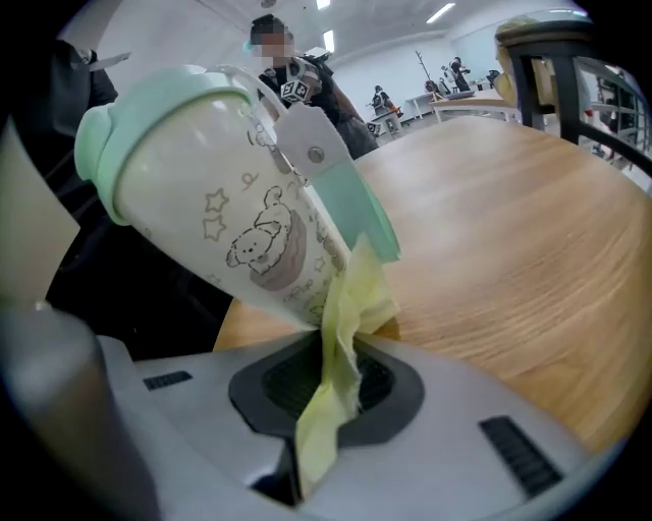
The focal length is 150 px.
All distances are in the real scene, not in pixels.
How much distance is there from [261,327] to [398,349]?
0.604 feet

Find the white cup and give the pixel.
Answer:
(219, 198)

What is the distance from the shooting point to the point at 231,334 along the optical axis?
0.217m

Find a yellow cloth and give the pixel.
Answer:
(341,327)

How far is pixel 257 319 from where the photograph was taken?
0.205 metres

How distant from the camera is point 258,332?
0.613 feet

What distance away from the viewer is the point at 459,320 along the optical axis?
80 millimetres

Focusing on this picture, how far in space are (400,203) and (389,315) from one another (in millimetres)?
152

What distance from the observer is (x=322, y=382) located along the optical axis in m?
0.092

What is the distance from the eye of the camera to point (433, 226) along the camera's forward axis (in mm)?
140

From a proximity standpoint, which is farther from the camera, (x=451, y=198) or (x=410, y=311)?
(x=451, y=198)

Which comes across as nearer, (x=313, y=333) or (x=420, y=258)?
(x=313, y=333)

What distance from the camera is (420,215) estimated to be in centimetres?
16.0

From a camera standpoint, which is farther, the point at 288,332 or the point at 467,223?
the point at 288,332

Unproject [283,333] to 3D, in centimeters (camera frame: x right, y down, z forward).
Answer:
(-5.7, 8.9, 16.4)

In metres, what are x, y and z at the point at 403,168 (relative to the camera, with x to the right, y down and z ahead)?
(0.138, -0.172, 0.257)

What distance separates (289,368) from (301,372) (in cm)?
1.2

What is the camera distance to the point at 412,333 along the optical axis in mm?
94

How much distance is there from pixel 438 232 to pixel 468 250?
35 millimetres
